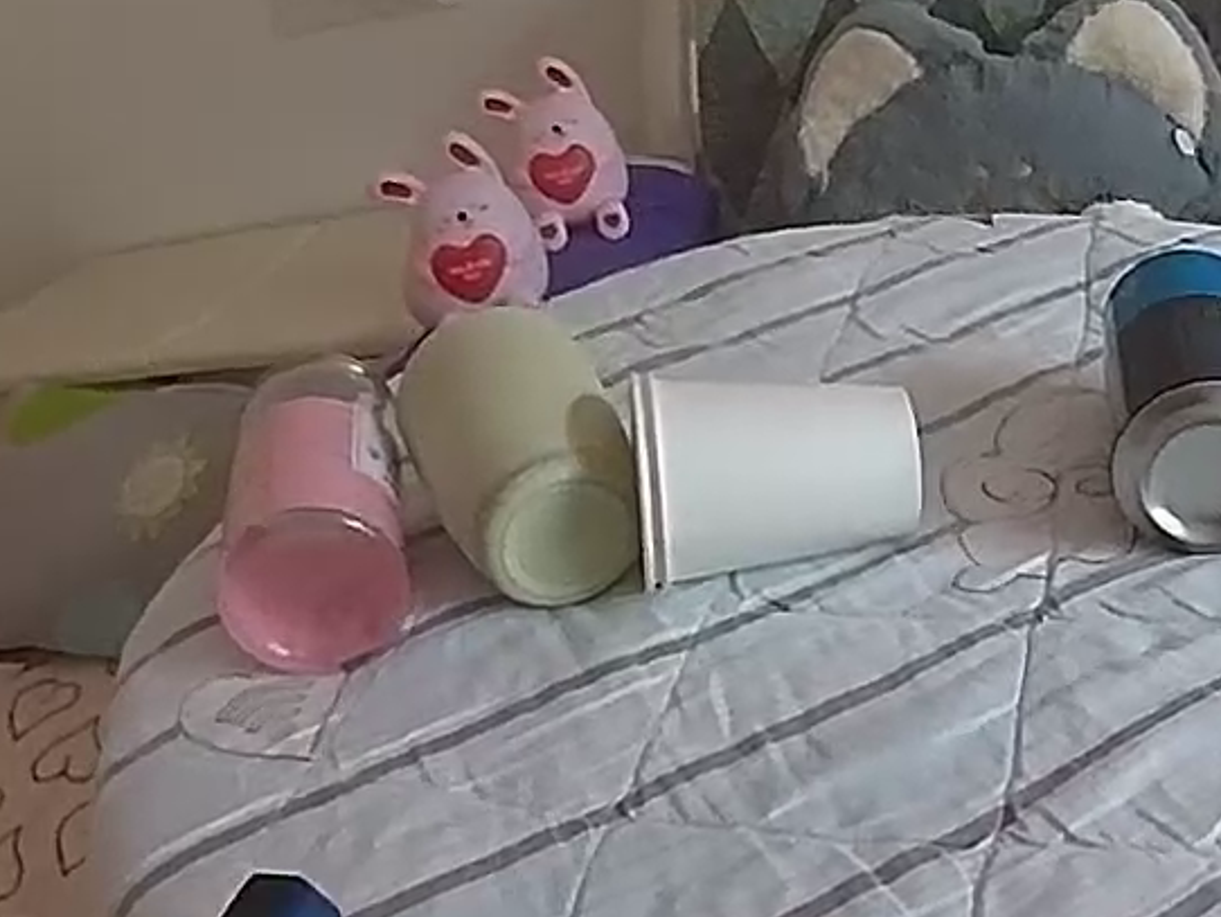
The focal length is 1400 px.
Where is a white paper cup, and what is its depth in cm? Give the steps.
Location: (742, 474)
Edges: (635, 482), (919, 450)
Size in pixels = sqrt((919 - 635)^2 + (482 - 450)^2) = 286 px
True size: about 9.4 cm
Distance from the camera = focal length * true size / size in pixels = 1400 * 9.4 / 286 = 46.0 cm
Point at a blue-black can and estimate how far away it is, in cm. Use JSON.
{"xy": [1217, 453], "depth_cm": 42.2}
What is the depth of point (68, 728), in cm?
121.3
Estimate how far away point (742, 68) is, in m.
1.309
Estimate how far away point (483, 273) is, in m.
1.037
